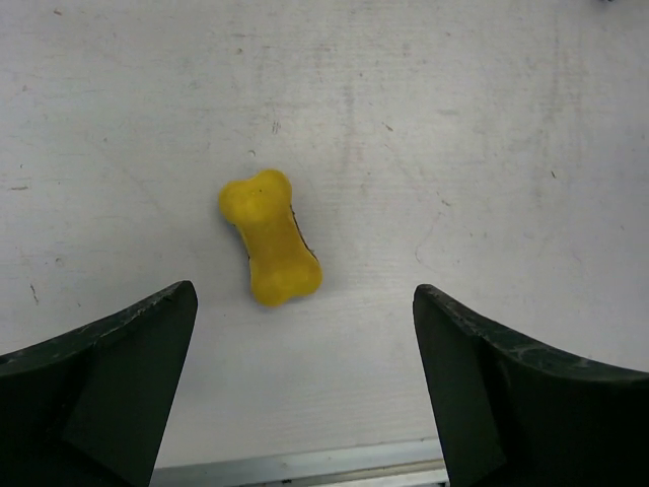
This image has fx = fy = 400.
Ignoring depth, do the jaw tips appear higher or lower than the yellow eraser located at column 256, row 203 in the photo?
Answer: Lower
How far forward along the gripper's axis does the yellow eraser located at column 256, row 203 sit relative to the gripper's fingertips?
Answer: Roughly 0.070 meters
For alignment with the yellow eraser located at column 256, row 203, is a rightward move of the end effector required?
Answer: No
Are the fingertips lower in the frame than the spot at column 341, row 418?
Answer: No
